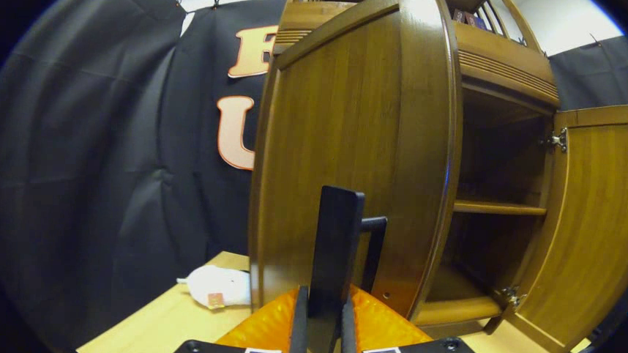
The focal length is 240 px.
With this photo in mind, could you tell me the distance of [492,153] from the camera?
53.1 centimetres

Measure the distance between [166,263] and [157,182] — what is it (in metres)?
0.390

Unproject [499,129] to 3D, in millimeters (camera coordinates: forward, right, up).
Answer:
(493, 518, 152)

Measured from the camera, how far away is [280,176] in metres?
0.304

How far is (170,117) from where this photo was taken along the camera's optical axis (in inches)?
31.83

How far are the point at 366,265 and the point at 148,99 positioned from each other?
980 millimetres

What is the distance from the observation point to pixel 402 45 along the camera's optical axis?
144 mm

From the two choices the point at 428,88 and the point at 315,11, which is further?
the point at 315,11

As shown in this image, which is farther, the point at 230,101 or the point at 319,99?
the point at 230,101

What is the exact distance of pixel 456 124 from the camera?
0.381 ft

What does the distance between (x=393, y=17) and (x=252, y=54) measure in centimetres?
84.2

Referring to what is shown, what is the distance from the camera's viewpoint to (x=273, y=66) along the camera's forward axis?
333 mm

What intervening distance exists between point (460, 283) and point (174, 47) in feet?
4.832

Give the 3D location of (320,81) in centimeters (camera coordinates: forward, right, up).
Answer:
(23.9, 0.6, 11.9)

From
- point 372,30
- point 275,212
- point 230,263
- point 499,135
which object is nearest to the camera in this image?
point 372,30

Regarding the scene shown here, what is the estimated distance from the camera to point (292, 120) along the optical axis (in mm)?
288

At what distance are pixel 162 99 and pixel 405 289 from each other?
105.1cm

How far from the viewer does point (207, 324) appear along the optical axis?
15.46 inches

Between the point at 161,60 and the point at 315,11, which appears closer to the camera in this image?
the point at 315,11

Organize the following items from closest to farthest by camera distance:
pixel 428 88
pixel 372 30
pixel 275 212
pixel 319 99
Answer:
pixel 428 88 → pixel 372 30 → pixel 319 99 → pixel 275 212

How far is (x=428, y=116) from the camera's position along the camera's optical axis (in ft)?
0.432

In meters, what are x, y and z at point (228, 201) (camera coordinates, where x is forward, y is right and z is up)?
(0.879, -0.338, -0.109)

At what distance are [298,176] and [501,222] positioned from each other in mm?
551
